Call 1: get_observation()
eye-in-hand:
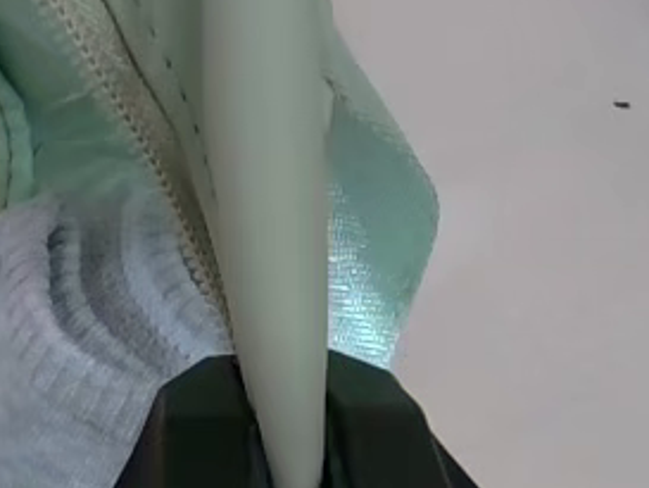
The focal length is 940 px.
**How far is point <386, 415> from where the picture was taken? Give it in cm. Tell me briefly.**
Roughly 7.1 cm.

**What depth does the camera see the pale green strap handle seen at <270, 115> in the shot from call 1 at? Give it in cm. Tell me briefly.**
Roughly 7.4 cm from the viewpoint.

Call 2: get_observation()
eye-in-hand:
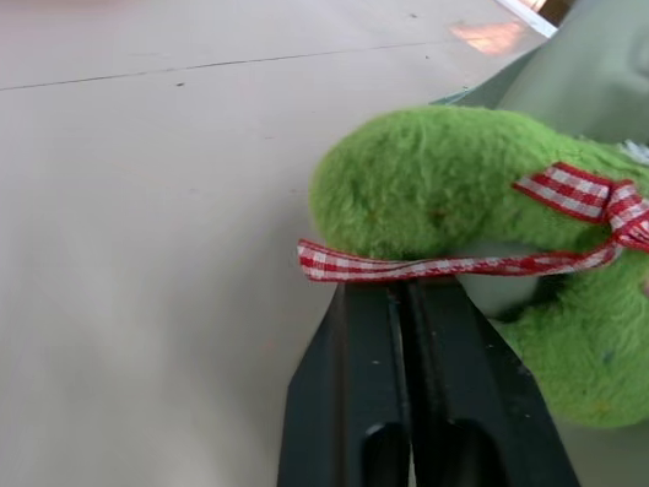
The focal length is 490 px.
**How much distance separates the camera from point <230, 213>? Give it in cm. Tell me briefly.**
Somewhere near 21.7 cm.

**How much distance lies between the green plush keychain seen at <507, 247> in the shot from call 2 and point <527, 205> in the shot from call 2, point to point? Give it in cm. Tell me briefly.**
Just about 0.8 cm.

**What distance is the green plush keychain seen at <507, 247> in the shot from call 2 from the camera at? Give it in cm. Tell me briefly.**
Maybe 8.4 cm.

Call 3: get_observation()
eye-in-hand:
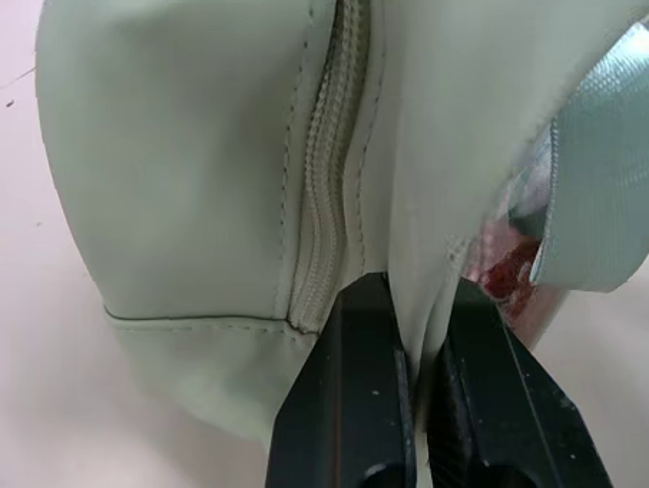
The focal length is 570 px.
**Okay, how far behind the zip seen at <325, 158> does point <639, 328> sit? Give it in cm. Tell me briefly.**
Roughly 11.3 cm.

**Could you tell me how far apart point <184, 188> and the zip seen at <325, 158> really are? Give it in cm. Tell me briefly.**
Around 2.5 cm, point to point.

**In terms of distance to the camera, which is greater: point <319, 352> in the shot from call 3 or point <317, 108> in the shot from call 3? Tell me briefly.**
The farther one is point <317, 108> in the shot from call 3.

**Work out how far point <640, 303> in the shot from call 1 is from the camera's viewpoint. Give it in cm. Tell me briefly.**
About 22.0 cm.

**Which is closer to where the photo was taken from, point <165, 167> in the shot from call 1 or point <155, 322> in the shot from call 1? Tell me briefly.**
Point <165, 167> in the shot from call 1, it seems.

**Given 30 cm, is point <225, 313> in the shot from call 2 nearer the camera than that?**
Yep.

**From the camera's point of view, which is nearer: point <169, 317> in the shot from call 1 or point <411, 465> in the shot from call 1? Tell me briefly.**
Point <411, 465> in the shot from call 1.

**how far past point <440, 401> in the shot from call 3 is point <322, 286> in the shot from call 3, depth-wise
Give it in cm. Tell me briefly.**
Roughly 4.1 cm.

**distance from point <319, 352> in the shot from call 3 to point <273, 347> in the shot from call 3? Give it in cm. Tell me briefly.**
The distance is about 5.0 cm.

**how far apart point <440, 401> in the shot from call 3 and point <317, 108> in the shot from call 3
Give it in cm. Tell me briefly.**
Just about 4.8 cm.

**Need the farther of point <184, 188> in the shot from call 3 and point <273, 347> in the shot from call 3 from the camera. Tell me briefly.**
Point <273, 347> in the shot from call 3, it's more distant.

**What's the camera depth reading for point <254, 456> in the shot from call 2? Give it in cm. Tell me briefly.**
Somewhere near 15.3 cm.

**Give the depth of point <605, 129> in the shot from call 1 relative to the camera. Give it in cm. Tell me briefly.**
Its depth is about 23.0 cm.

